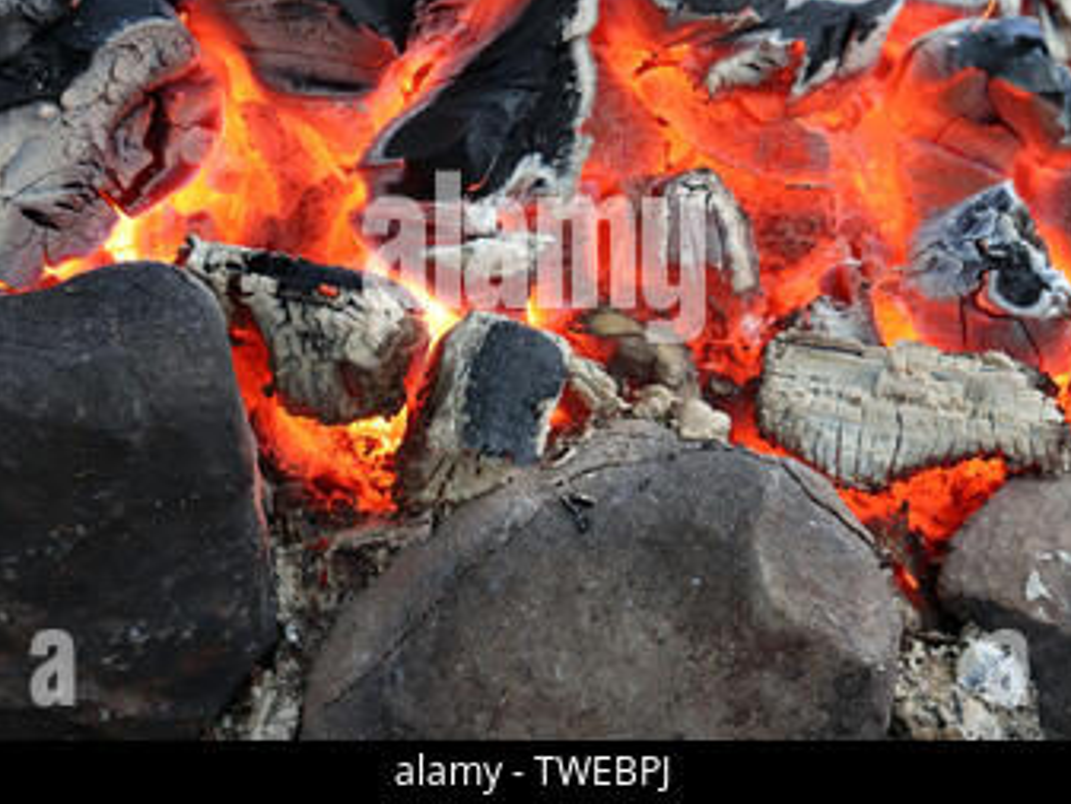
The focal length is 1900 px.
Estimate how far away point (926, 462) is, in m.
0.677
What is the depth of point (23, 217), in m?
0.658
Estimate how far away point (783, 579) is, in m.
0.602
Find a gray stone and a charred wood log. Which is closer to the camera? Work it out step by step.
Gray stone: at (627, 608), depth ≈ 59.9 cm
Charred wood log: at (904, 408), depth ≈ 68.3 cm
Compare the depths: 59.9 < 68.3
Answer: gray stone
